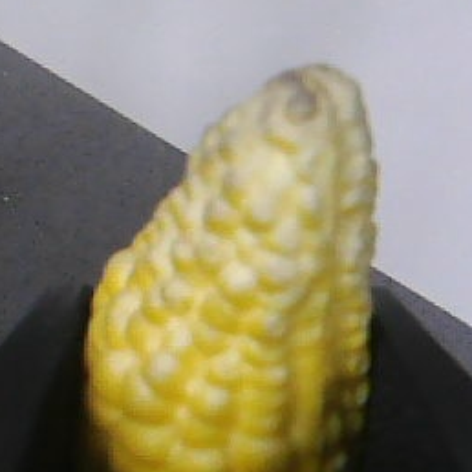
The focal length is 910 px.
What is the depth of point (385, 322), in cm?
10.4
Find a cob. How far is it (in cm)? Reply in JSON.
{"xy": [229, 337], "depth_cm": 9.2}
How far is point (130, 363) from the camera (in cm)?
9.5
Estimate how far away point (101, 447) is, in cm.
9.8
